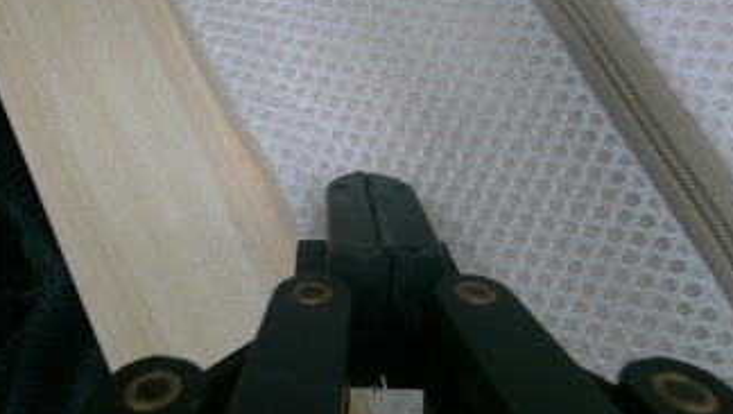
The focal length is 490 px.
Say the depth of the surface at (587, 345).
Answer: 9.8 centimeters.
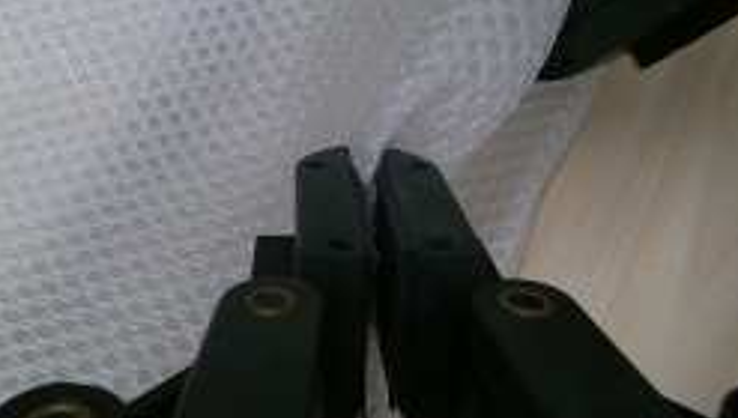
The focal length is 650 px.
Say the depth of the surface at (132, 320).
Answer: 11.1 centimeters.
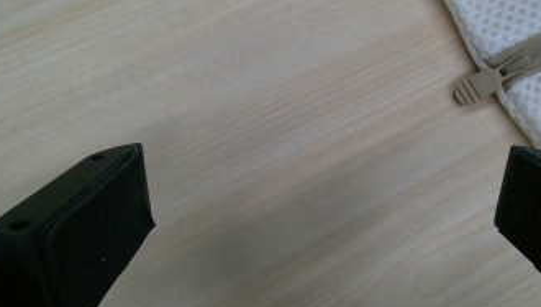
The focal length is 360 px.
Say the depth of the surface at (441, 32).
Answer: 14.6 centimeters.
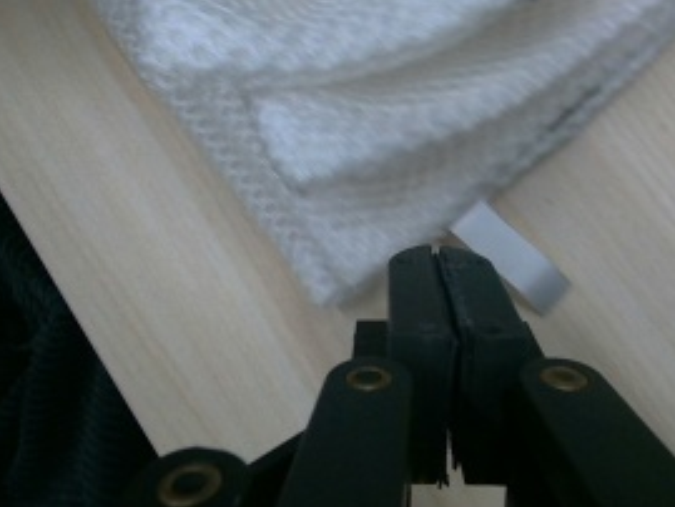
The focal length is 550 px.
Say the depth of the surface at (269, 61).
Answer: 10.2 centimeters.
